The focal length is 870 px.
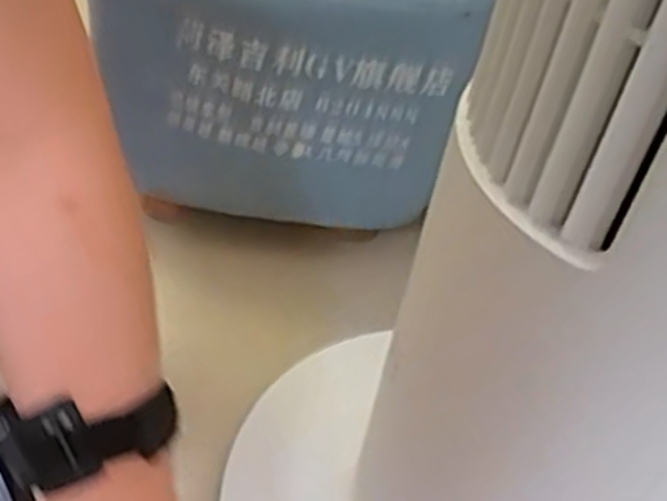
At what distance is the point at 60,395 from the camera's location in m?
0.33

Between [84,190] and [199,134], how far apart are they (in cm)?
27.6

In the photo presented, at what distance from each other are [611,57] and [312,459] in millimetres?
364

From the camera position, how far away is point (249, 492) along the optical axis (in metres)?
0.55

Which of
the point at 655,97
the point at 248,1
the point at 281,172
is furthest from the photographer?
the point at 281,172

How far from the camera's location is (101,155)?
0.32 metres

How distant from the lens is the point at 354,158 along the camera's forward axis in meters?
0.59

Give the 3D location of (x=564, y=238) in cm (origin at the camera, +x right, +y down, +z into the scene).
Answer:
(6.7, -0.4, 27.8)

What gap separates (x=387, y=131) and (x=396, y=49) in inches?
2.32

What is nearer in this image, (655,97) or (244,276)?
(655,97)

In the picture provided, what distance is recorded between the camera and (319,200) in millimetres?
610

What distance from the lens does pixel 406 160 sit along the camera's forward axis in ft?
1.94

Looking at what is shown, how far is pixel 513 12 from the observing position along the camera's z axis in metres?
0.28

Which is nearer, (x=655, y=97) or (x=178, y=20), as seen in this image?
(x=655, y=97)

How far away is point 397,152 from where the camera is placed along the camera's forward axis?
0.59m

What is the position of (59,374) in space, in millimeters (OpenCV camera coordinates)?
(-105, 48, 327)

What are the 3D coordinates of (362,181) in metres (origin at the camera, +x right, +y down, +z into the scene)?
(0.018, -0.047, 0.604)

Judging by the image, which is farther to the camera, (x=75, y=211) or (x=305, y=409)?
(x=305, y=409)

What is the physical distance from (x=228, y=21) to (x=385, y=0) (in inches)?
3.81

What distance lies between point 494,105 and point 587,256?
0.05 m

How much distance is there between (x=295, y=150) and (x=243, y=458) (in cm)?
20.2

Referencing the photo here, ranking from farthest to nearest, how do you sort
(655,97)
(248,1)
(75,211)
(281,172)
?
(281,172) → (248,1) → (75,211) → (655,97)

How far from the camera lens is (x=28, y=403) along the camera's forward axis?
331 millimetres
